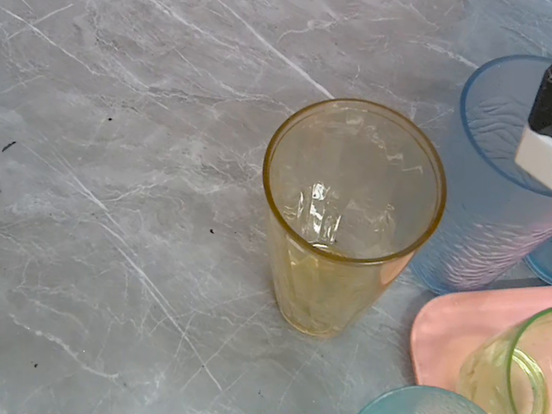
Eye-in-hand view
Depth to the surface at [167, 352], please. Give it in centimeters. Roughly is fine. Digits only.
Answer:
33
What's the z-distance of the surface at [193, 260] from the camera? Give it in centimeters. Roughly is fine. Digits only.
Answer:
36
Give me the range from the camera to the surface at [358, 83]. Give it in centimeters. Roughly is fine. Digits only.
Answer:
44
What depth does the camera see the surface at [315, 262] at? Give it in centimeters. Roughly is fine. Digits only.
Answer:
22
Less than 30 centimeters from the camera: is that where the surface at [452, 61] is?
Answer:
no
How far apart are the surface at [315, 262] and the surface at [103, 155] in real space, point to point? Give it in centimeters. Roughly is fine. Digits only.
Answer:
24
